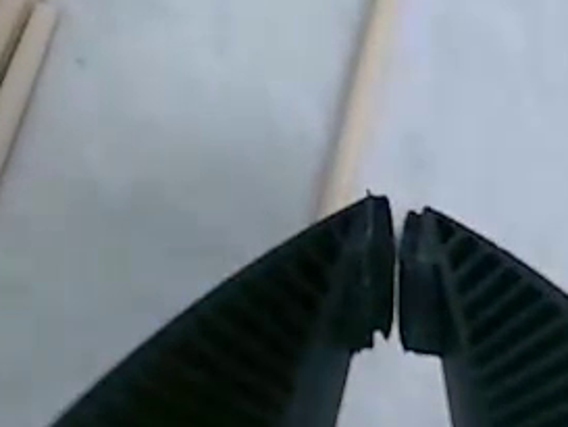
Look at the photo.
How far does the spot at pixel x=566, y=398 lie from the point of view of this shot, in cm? Roughly 9.6 cm.
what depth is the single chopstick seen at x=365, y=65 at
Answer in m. 0.198 m, roughly.
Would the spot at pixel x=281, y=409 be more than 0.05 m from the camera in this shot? yep
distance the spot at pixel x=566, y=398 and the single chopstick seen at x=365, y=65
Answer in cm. Roughly 11.4 cm.
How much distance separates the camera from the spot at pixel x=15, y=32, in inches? I'd estimate 8.5 in.
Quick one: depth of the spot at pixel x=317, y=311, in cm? It's 11.4 cm away.
